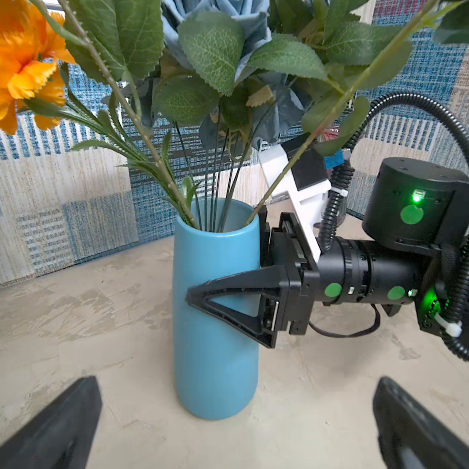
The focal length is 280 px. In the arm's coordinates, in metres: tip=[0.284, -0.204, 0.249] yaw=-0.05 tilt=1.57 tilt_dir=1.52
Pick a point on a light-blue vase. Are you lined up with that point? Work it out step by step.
Light-blue vase: at (217, 371)
Going straight down, the gripper lands: below the picture
Error right in the picture ≈ -0.009 m
Error up in the picture ≈ 0.123 m
Picture right, in the arm's axes = (cos(yaw), sin(yaw)) = (cos(-0.05), sin(-0.05)) = (0.999, -0.050)
Picture up, in the arm's axes = (-sin(yaw), cos(yaw)) = (0.050, 0.999)
Move = error right * picture right + error up * picture up = -0.009 * (0.999, -0.050) + 0.123 * (0.050, 0.999) = (-0.003, 0.123) m
Target = tip + move = (0.284, -0.204) + (-0.003, 0.123) = (0.281, -0.081) m
Distance to move = sqrt((-0.003)^2 + 0.123^2) = 0.123 m
Lined up (within 0.02 m)? 0.123 >= 0.02, so no
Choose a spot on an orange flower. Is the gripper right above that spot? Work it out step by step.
Orange flower: at (15, 60)
Going straight down, the gripper lands: below the picture
Error right in the picture ≈ -0.123 m
Error up in the picture ≈ 0.122 m
Picture right, in the arm's axes = (cos(yaw), sin(yaw)) = (cos(-0.05), sin(-0.05)) = (0.999, -0.050)
Picture up, in the arm's axes = (-sin(yaw), cos(yaw)) = (0.050, 0.999)
Move = error right * picture right + error up * picture up = -0.123 * (0.999, -0.050) + 0.122 * (0.050, 0.999) = (-0.117, 0.128) m
Target = tip + move = (0.284, -0.204) + (-0.117, 0.128) = (0.167, -0.076) m
Distance to move = sqrt((-0.117)^2 + 0.128^2) = 0.173 m
Lined up (within 0.02 m)? 0.173 >= 0.02, so no
